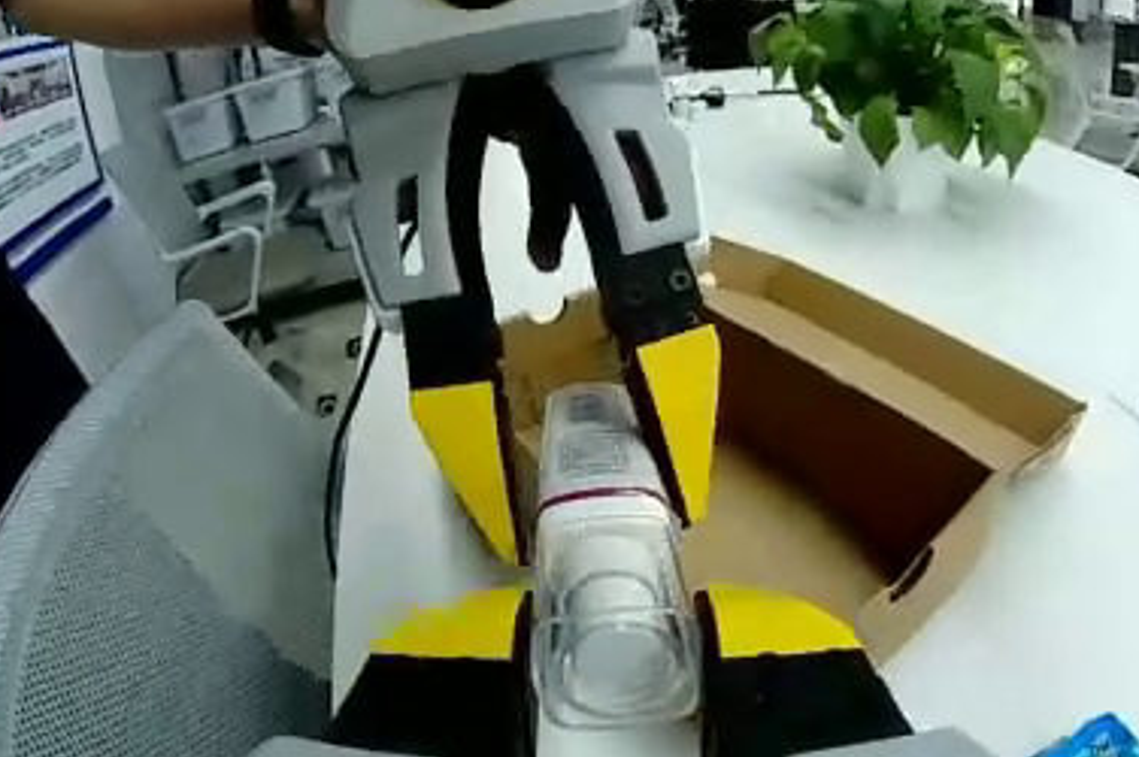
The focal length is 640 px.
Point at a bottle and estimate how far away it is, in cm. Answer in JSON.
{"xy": [616, 640], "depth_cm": 8.7}
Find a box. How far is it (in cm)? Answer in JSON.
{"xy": [870, 446], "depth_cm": 31.4}
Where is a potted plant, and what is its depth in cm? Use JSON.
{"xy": [904, 74], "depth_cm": 60.7}
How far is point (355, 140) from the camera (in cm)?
15.3
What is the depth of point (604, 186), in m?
0.16
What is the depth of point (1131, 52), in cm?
359.3
